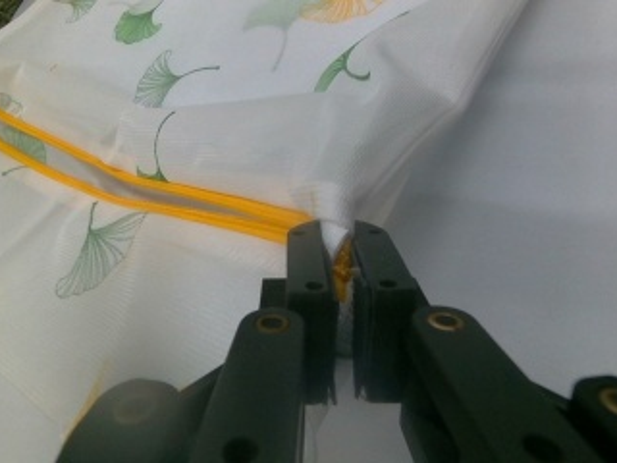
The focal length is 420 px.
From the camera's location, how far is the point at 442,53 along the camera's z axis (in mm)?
169

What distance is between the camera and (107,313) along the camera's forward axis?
18.5 centimetres

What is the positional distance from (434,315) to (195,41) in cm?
24.9

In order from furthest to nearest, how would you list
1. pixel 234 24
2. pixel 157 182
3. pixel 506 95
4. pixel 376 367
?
pixel 234 24, pixel 157 182, pixel 506 95, pixel 376 367

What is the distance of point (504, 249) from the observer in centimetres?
14.3

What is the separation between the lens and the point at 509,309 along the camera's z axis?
0.442ft

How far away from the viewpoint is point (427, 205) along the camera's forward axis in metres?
0.160

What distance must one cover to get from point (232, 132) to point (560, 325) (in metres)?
0.140

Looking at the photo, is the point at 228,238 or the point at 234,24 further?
the point at 234,24

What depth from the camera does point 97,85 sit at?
0.930ft

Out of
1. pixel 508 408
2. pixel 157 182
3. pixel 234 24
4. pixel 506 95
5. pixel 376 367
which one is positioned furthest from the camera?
pixel 234 24

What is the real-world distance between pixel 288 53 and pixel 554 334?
181 mm

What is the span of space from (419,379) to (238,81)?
0.657 feet

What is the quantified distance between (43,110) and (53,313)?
0.123m

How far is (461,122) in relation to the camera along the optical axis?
0.168 m

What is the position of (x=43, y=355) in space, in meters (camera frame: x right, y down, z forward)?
(-0.122, 0.057, 0.188)

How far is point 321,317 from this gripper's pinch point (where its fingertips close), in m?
0.036

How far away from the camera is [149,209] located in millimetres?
196

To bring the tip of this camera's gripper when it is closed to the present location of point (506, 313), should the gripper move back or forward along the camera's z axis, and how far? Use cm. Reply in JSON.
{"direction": "forward", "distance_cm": 2.2}

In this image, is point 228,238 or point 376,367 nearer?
point 376,367

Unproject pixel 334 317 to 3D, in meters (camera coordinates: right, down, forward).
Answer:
(0.005, 0.016, 0.078)

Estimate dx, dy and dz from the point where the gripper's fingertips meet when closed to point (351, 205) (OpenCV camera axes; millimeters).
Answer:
(8, -15, 22)

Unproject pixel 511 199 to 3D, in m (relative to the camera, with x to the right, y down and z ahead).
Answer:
(0.071, -0.011, 0.149)

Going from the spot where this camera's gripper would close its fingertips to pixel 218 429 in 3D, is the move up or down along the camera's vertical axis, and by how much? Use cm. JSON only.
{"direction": "down", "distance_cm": 1.7}

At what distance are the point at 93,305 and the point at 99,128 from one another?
0.098 m

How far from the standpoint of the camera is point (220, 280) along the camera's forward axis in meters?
0.163

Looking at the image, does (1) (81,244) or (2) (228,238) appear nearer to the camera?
(2) (228,238)
